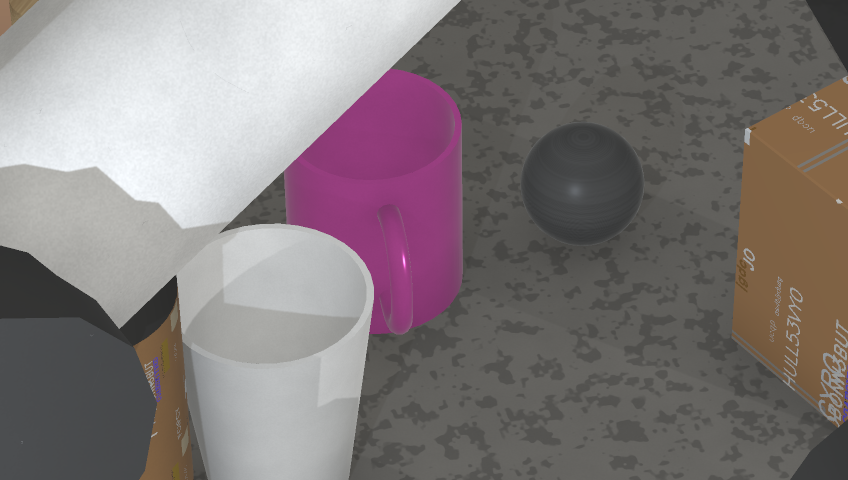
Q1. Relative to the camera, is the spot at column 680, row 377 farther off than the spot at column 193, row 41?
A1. yes

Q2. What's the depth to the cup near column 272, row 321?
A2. 1.49 m

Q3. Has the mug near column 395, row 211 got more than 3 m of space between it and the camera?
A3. no

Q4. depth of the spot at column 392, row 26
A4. 0.86 m

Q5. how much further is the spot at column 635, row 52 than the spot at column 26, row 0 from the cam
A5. 0.45 m

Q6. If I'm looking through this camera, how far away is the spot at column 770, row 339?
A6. 1.53 m

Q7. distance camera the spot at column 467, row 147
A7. 1.66 m

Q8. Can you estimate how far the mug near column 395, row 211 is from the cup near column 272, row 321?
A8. 0.07 m

